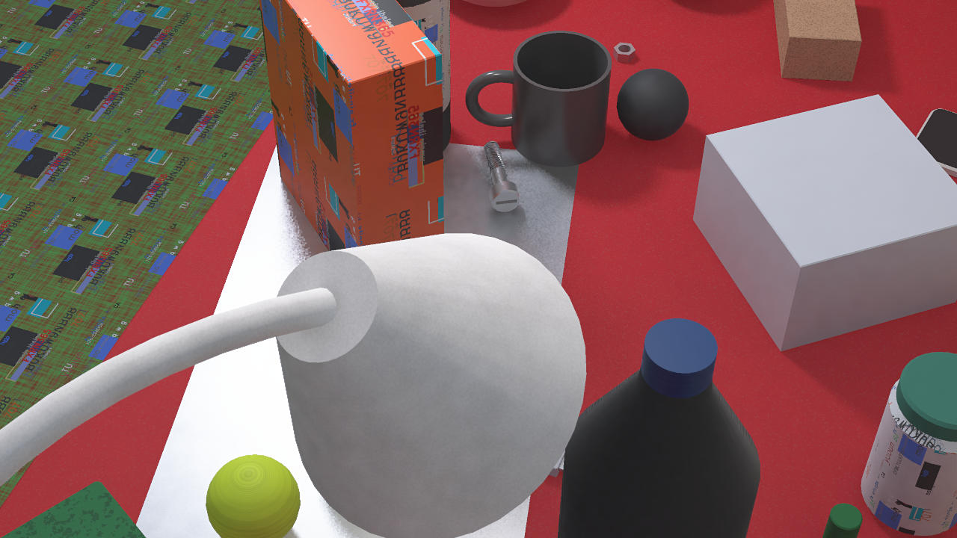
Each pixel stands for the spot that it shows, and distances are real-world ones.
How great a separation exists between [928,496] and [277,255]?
0.484 metres

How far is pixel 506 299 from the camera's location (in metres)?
0.530

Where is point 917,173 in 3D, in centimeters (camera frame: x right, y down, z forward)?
(30.5, -6.6, 101.1)

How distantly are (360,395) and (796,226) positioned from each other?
0.547 metres

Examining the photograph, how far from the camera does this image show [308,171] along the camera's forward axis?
1.046 meters

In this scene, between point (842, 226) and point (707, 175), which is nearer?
point (842, 226)

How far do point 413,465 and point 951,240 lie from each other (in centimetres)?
58.8

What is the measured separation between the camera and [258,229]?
108.8 cm

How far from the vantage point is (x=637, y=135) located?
1145 mm

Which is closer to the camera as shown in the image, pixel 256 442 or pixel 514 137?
pixel 256 442

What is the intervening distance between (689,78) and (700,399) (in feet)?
2.154

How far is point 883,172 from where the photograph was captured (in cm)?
101.2

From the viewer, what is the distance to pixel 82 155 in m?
2.464

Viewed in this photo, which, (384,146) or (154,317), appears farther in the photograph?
(154,317)

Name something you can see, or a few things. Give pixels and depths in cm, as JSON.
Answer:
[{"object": "nut", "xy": [623, 52], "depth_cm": 122.8}, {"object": "ball", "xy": [253, 498], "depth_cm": 85.6}]

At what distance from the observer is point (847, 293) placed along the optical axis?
98.6 centimetres

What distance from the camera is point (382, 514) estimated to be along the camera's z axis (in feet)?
1.771

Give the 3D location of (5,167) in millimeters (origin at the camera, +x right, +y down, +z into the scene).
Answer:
(-793, -171, 2442)
